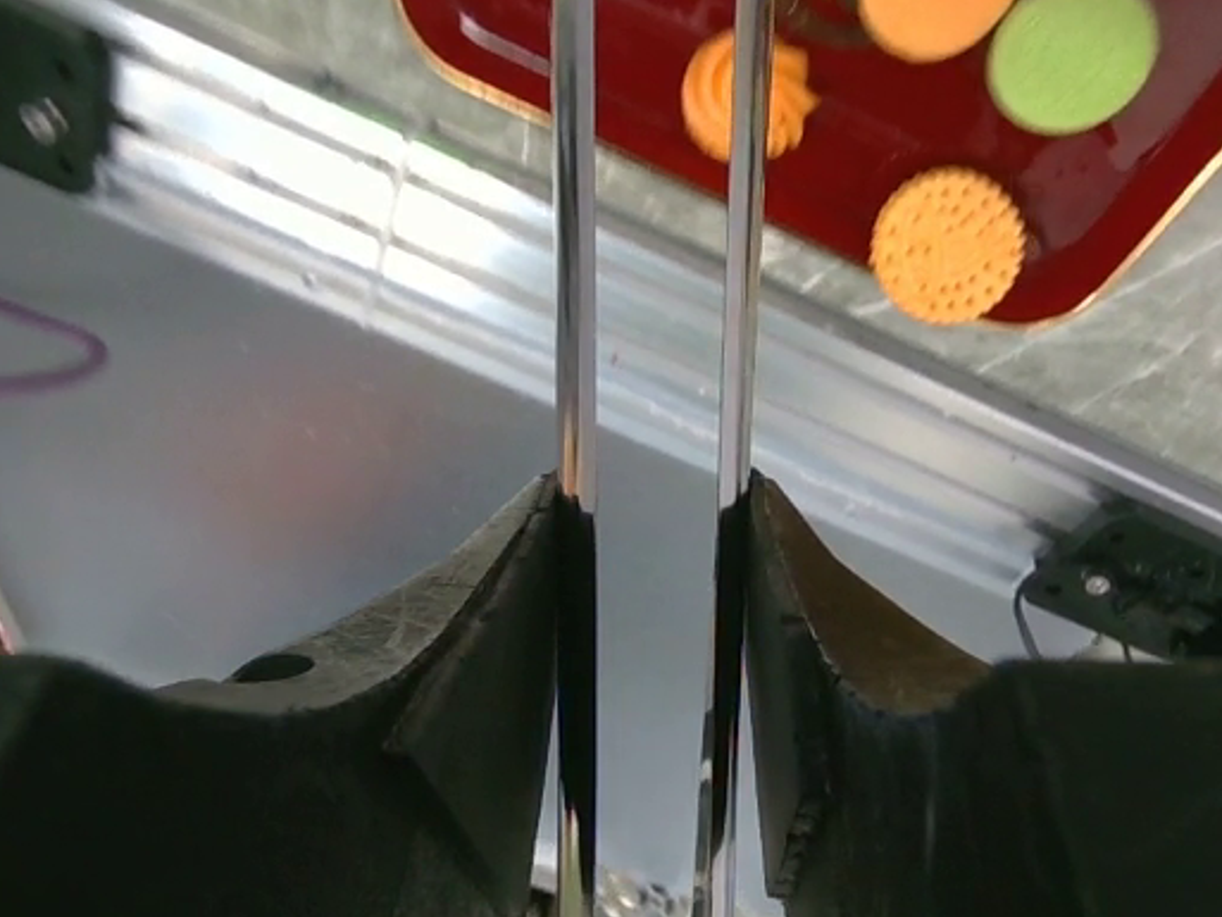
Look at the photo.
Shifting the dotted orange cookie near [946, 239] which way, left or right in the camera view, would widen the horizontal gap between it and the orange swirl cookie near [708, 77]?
right

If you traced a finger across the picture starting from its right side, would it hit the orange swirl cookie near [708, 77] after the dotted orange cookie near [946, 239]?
yes

